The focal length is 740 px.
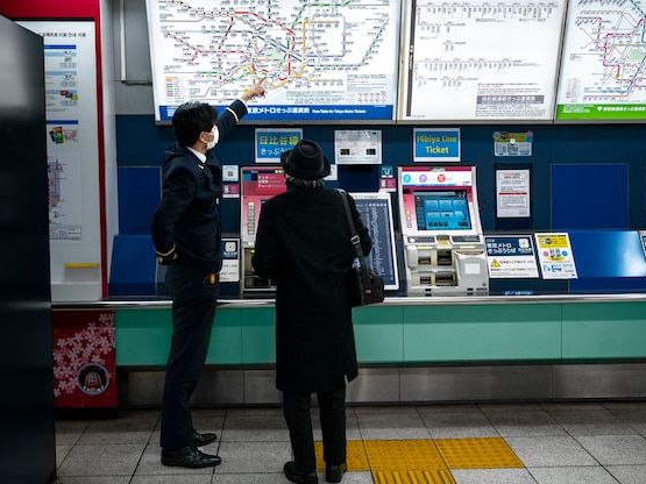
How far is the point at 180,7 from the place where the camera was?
15.3 feet

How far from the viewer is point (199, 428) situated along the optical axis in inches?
172

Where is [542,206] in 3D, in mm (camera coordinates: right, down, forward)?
(1505, -243, 5039)

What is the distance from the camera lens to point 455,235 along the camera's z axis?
4725 mm

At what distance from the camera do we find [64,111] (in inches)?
173

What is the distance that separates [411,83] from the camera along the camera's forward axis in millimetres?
4838

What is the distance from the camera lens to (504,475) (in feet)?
12.0

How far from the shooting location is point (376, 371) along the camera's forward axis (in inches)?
187

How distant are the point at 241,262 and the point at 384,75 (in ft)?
5.05

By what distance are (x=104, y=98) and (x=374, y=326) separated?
7.04ft

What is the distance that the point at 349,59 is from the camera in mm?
4789

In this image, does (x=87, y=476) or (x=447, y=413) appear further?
(x=447, y=413)

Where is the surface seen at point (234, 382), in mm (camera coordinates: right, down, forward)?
(-564, 895, 4704)

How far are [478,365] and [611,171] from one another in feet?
5.36

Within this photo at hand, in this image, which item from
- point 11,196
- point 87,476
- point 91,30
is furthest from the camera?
point 91,30

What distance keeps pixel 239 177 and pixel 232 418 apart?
5.11 ft

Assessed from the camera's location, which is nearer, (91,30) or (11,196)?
(11,196)

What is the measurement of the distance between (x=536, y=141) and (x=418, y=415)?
6.62ft

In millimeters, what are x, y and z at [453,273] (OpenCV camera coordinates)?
(816, 200, 4611)

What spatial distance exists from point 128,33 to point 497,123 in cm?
251

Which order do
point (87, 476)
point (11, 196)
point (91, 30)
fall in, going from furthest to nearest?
point (91, 30)
point (87, 476)
point (11, 196)

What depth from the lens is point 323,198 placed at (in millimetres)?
3488

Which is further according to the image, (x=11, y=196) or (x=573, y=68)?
(x=573, y=68)
